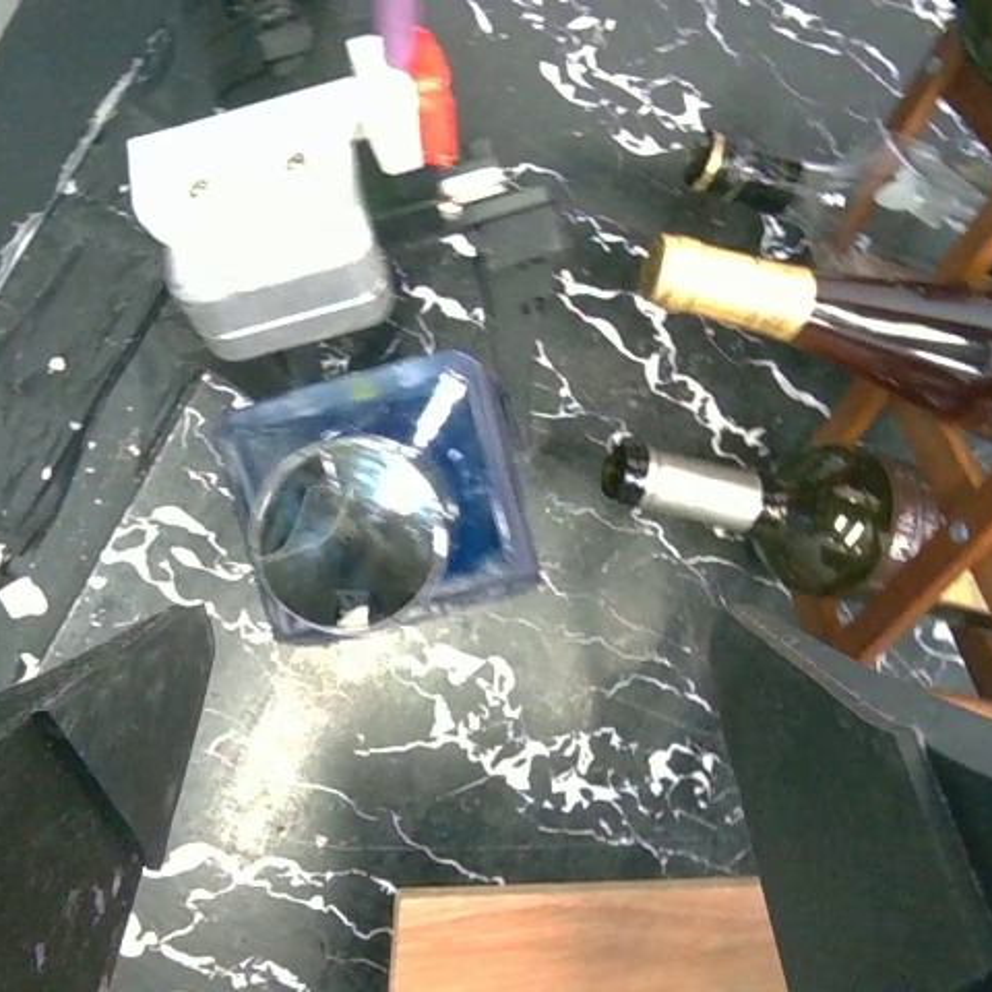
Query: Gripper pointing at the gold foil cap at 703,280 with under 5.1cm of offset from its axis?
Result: Nope
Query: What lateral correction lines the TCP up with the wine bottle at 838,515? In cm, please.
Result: right by 17.3
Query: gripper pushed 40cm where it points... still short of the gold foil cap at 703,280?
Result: Nope
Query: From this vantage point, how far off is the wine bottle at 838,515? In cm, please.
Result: 41.2
